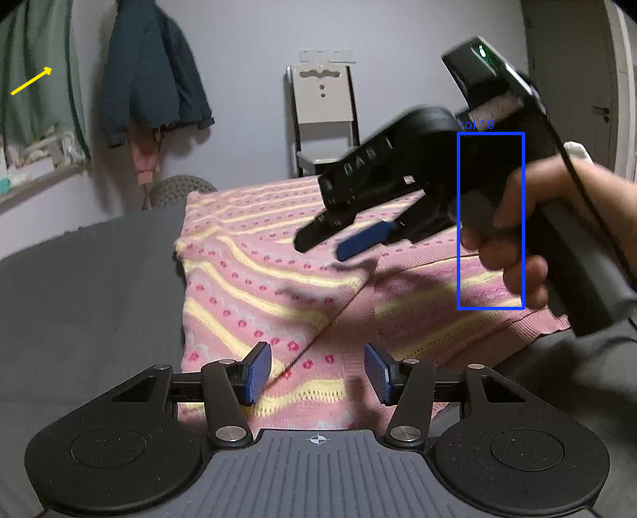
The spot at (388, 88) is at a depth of 1.54 metres.
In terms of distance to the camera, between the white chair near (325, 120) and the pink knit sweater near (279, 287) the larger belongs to the white chair.
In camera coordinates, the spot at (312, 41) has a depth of 1.31 metres.
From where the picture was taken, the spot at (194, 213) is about 0.43 metres away.
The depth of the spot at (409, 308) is 0.22 metres.
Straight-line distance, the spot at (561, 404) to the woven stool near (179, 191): 1.73 metres.
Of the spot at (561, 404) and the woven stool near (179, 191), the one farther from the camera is the woven stool near (179, 191).
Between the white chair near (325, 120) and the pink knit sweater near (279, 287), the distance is 1.50 metres.
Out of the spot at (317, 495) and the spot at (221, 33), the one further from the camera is the spot at (221, 33).
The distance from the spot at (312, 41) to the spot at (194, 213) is 1.53 metres.
